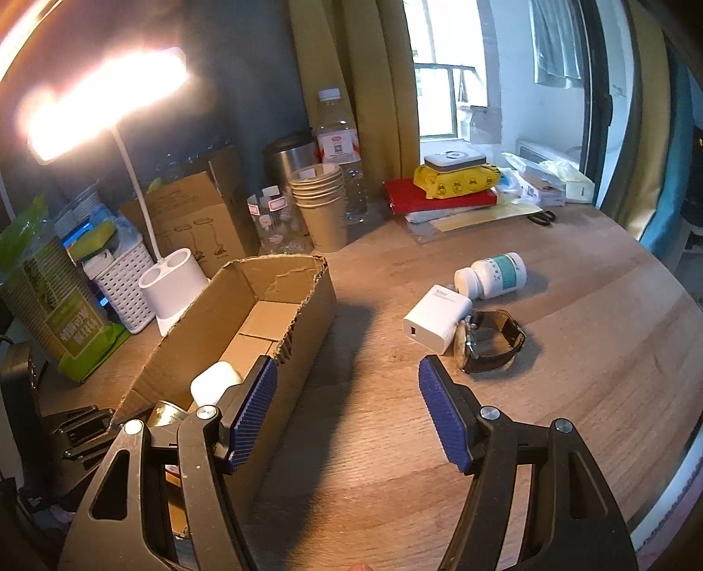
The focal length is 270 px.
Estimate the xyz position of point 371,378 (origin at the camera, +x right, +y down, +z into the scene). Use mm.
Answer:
(21, 82, 234)

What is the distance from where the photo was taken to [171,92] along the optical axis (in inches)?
10.63

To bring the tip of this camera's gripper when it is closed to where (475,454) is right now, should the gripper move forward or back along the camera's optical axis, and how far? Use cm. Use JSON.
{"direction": "back", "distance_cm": 6.8}

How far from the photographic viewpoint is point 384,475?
0.166 metres

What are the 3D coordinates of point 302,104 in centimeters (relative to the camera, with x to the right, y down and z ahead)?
(-7.3, -29.2, 35.5)

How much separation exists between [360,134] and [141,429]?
18.57 inches

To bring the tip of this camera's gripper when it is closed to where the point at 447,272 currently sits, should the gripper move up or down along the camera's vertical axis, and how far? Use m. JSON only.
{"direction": "up", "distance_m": 0.055}

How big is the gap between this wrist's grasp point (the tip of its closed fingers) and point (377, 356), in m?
0.128

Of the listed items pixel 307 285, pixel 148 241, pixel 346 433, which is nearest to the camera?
pixel 346 433

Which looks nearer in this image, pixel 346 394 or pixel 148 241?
pixel 346 394

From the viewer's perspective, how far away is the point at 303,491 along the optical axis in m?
0.162

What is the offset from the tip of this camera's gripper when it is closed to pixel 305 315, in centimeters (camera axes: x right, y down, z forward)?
(-3.6, -1.4, 9.0)

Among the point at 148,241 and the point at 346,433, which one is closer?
the point at 346,433

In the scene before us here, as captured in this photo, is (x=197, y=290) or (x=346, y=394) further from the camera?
(x=197, y=290)

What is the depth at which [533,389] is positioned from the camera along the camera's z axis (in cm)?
18.6

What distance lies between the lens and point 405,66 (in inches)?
12.44

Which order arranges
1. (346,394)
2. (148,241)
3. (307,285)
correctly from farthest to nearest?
1. (148,241)
2. (307,285)
3. (346,394)

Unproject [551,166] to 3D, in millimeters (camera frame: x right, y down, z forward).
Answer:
(430, -258, 411)

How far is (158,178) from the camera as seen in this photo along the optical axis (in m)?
0.330

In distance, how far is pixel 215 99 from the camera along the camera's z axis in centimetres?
30.1

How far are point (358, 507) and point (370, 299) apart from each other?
0.720ft

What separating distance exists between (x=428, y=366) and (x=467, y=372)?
12.6 centimetres

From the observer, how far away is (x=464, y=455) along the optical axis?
2.49 inches

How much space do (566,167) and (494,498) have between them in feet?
2.033

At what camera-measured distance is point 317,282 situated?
23.7cm

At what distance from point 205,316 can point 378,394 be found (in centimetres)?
19.3

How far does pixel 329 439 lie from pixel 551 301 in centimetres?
27.7
